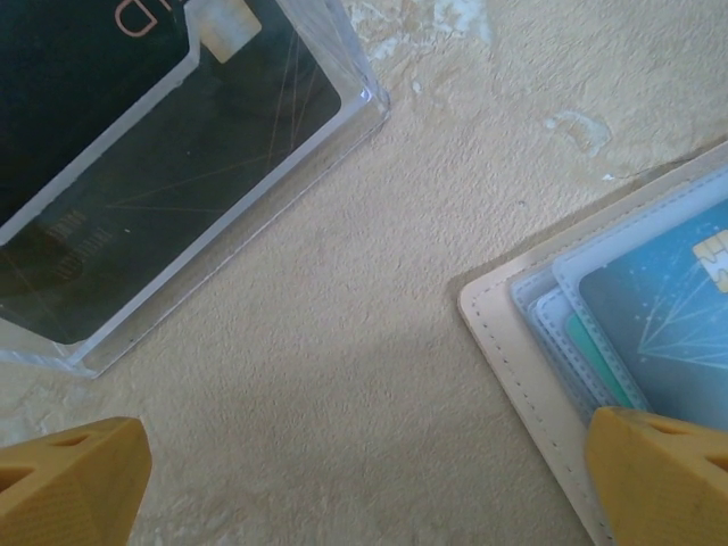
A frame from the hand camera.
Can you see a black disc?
no

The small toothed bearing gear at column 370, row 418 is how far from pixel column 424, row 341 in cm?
I can't see the small toothed bearing gear here.

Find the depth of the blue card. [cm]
9.0 cm

